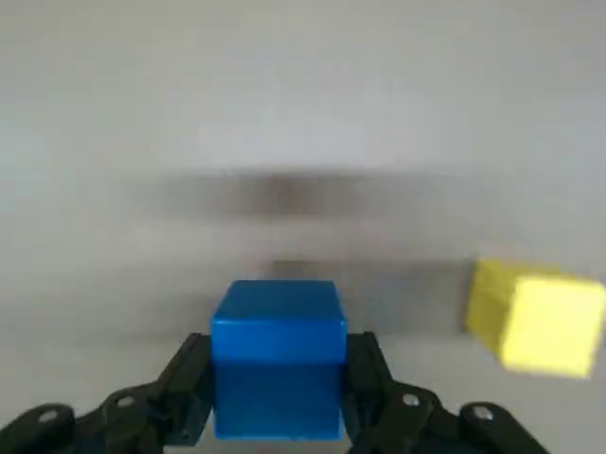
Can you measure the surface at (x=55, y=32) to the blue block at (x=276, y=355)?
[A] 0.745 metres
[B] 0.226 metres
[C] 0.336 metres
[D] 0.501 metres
B
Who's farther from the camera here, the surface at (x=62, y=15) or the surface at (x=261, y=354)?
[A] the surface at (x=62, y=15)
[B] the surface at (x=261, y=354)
A
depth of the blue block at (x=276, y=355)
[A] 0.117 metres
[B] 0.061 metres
A
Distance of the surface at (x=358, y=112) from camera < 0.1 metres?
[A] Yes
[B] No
B
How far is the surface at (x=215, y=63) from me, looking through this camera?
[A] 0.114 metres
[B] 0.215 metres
B
